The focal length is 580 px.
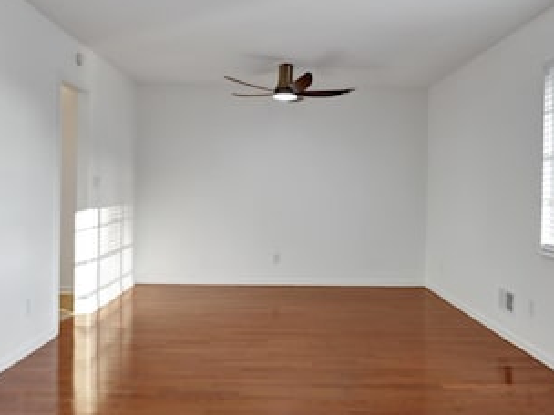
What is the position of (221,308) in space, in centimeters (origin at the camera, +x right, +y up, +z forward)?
(-56, -102, 586)

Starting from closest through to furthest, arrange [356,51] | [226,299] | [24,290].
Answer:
[24,290] → [356,51] → [226,299]

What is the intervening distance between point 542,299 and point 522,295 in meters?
0.36

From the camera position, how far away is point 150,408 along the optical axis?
10.3ft

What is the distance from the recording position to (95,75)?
5.62 meters

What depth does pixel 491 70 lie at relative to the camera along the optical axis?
205 inches

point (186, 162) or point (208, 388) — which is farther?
point (186, 162)

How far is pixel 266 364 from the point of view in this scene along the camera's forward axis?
157 inches

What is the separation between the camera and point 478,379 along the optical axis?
3700 mm

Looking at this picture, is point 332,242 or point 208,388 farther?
point 332,242

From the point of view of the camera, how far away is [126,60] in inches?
233

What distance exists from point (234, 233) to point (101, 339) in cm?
292

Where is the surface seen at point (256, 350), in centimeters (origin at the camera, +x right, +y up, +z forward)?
(-16, -107, 434)

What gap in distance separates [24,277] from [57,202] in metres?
0.78

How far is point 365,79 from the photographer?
6621mm

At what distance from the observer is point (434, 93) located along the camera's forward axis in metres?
7.01

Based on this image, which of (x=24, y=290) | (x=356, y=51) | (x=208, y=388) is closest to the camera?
(x=208, y=388)

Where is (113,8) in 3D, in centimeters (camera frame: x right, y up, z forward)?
(-117, 143, 416)

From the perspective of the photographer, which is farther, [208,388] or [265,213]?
[265,213]

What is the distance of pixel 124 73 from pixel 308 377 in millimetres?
4305

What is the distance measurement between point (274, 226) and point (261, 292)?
0.91 metres

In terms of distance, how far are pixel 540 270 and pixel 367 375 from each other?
1.53 meters

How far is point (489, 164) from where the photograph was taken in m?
5.25
